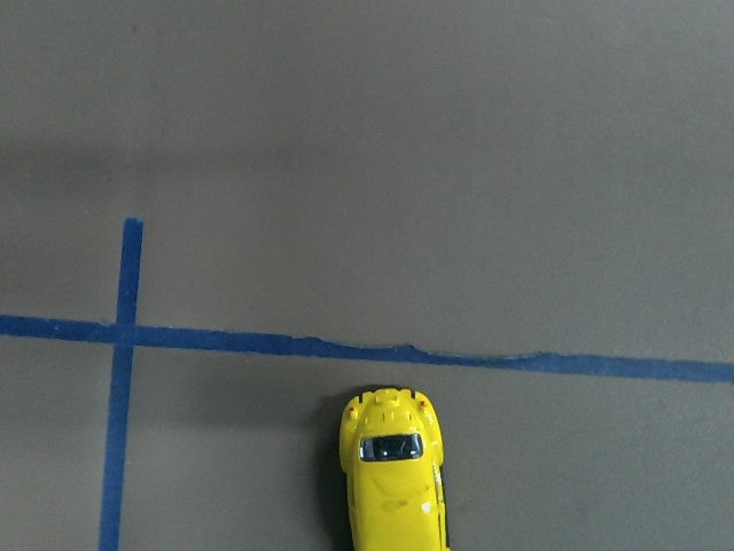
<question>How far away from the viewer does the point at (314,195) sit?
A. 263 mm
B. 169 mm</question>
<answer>A</answer>
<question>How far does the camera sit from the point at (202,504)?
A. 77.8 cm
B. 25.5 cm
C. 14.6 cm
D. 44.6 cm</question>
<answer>B</answer>
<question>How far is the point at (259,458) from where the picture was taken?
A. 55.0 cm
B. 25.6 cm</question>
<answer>B</answer>
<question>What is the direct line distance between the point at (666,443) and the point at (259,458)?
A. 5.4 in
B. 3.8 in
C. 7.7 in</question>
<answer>C</answer>
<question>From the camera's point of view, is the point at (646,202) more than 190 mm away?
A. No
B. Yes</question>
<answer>B</answer>
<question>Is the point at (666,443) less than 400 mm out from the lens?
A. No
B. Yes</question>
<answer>B</answer>
